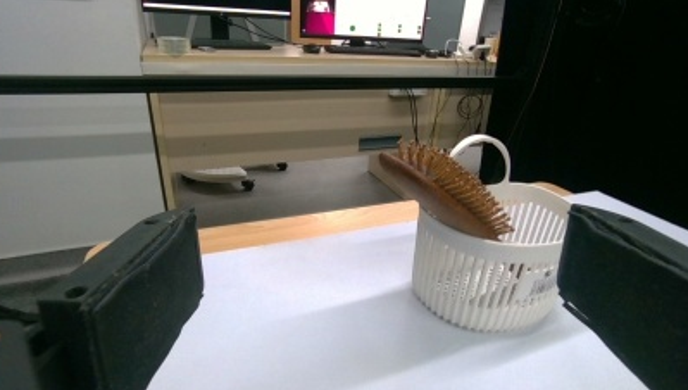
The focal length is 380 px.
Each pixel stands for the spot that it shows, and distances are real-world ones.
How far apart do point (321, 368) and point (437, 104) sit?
5.164 ft

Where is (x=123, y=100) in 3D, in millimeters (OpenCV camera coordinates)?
(-727, -309, 1219)

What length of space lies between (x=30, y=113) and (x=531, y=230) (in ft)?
4.633

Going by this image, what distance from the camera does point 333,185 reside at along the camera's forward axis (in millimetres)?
2140

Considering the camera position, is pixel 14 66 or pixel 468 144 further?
pixel 14 66

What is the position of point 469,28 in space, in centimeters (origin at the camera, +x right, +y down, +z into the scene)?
(165.4, -218.9, 492.4)

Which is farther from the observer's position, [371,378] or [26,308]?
[26,308]

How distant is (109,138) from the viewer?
49.08 inches

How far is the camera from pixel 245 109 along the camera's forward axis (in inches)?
55.43

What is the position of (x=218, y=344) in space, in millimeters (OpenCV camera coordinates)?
(-107, 127, 316)

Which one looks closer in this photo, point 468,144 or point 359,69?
point 468,144

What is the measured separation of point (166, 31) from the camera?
1894 mm

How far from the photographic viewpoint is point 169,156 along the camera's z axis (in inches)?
54.32

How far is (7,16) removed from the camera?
1.032 meters

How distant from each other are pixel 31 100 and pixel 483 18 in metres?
5.065

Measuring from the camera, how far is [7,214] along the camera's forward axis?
48.20 inches

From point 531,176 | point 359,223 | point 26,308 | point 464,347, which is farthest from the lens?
point 531,176

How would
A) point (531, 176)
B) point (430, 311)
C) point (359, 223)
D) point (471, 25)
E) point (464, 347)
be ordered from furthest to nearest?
point (471, 25) > point (531, 176) > point (359, 223) > point (430, 311) > point (464, 347)

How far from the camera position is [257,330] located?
33.3 centimetres

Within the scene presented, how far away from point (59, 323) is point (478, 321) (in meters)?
0.342

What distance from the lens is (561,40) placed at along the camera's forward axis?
1369 millimetres

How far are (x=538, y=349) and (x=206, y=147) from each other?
4.370 ft

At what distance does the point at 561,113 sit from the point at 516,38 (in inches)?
13.88
